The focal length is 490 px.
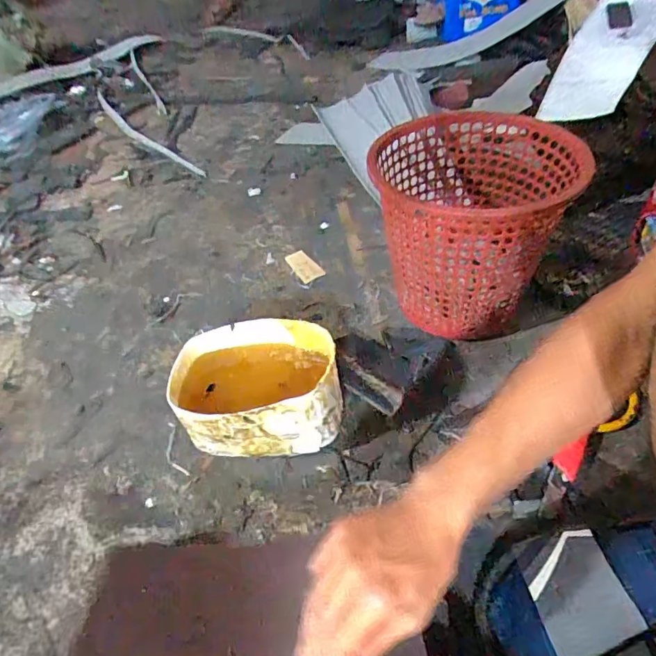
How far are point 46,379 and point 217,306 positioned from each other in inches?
10.99

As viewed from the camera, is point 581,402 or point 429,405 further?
point 429,405

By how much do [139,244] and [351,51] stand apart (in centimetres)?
93.5

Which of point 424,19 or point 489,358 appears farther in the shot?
point 424,19

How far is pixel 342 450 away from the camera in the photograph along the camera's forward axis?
609 millimetres

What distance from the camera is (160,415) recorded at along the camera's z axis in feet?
2.233

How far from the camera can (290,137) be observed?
1.184 m

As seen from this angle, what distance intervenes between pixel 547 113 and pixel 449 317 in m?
0.379

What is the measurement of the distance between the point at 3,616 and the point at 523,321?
76.5 centimetres

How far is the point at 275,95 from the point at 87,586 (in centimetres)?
119.7

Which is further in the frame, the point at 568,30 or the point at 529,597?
the point at 568,30

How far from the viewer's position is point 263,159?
1109 millimetres

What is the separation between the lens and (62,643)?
0.507 metres

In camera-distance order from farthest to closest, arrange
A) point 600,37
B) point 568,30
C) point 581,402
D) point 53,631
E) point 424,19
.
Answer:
point 424,19, point 568,30, point 600,37, point 53,631, point 581,402

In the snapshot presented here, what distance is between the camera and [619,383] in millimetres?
387

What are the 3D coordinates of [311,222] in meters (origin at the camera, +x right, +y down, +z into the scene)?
(-0.031, -0.202, 0.934)

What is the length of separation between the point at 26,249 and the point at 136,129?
533mm

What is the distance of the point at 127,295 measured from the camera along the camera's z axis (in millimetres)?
836

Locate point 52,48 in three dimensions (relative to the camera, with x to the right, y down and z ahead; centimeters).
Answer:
(-92.5, -93.7, 163.4)

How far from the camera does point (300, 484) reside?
590 millimetres

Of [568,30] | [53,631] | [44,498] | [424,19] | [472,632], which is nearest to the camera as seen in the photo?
[472,632]

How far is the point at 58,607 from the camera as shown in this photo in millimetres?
529

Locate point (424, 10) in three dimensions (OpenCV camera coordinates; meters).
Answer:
(0.288, -0.942, 1.445)
